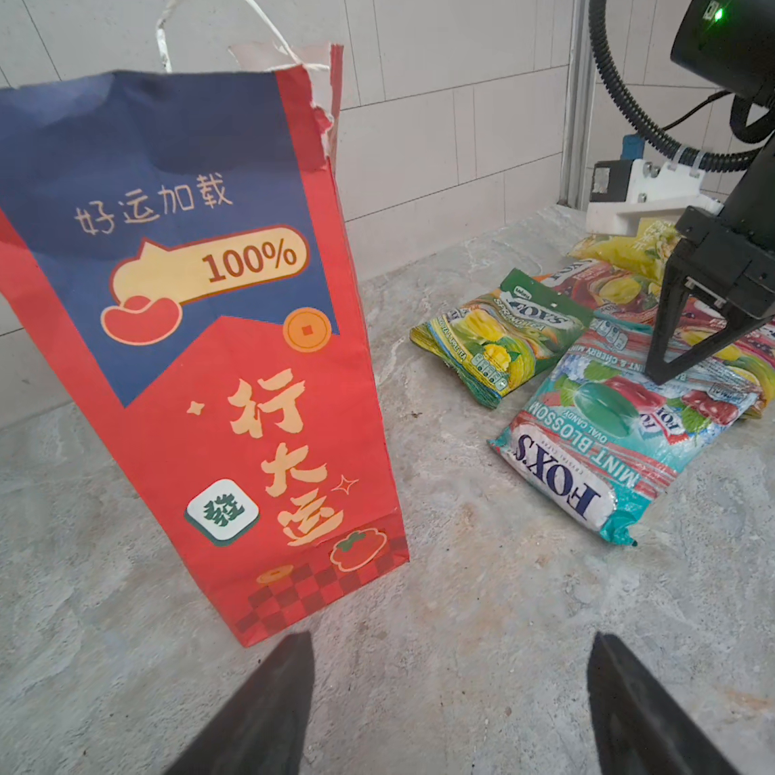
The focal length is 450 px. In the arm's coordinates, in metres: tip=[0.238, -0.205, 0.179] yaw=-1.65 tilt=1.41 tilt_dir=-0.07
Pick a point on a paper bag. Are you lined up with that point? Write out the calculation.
Paper bag: pixel (214, 384)
Where the gripper would land, going straight down: below the picture
Error right in the picture: about -0.095 m
Error up in the picture: about 0.107 m
Picture right, in the arm's axes = (cos(yaw), sin(yaw)) = (cos(-1.65), sin(-1.65)) = (-0.079, -0.997)
Picture up, in the arm's axes = (-sin(yaw), cos(yaw)) = (0.997, -0.079)
Move = error right * picture right + error up * picture up = -0.095 * (-0.079, -0.997) + 0.107 * (0.997, -0.079) = (0.114, 0.086) m
Target = tip + move = (0.238, -0.205) + (0.114, 0.086) = (0.352, -0.119) m
Length of the move = sqrt(0.114^2 + 0.086^2) = 0.143 m
Lined up (within 0.02 m)? 0.143 >= 0.02, so no
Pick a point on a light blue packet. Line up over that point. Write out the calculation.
Light blue packet: pixel (608, 448)
Where the gripper would land, going straight down: below the picture
Error right in the picture: about 0.107 m
Error up in the picture: about 0.196 m
Picture right, in the arm's axes = (cos(yaw), sin(yaw)) = (cos(-1.65), sin(-1.65)) = (-0.079, -0.997)
Picture up, in the arm's axes = (-sin(yaw), cos(yaw)) = (0.997, -0.079)
Move = error right * picture right + error up * picture up = 0.107 * (-0.079, -0.997) + 0.196 * (0.997, -0.079) = (0.187, -0.122) m
Target = tip + move = (0.238, -0.205) + (0.187, -0.122) = (0.425, -0.327) m
Length of the move = sqrt(0.187^2 + (-0.122)^2) = 0.223 m
Lined up already (within 0.02 m)? 0.223 >= 0.02, so no
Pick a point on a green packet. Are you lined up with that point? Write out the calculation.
Green packet: pixel (496, 342)
Where the gripper would land, going straight down: below the picture
Error right in the picture: about 0.040 m
Error up in the picture: about 0.352 m
Picture right, in the arm's axes = (cos(yaw), sin(yaw)) = (cos(-1.65), sin(-1.65)) = (-0.079, -0.997)
Picture up, in the arm's axes = (-sin(yaw), cos(yaw)) = (0.997, -0.079)
Move = error right * picture right + error up * picture up = 0.040 * (-0.079, -0.997) + 0.352 * (0.997, -0.079) = (0.348, -0.068) m
Target = tip + move = (0.238, -0.205) + (0.348, -0.068) = (0.586, -0.273) m
Length of the move = sqrt(0.348^2 + (-0.068)^2) = 0.355 m
Lined up (within 0.02 m)? 0.355 >= 0.02, so no
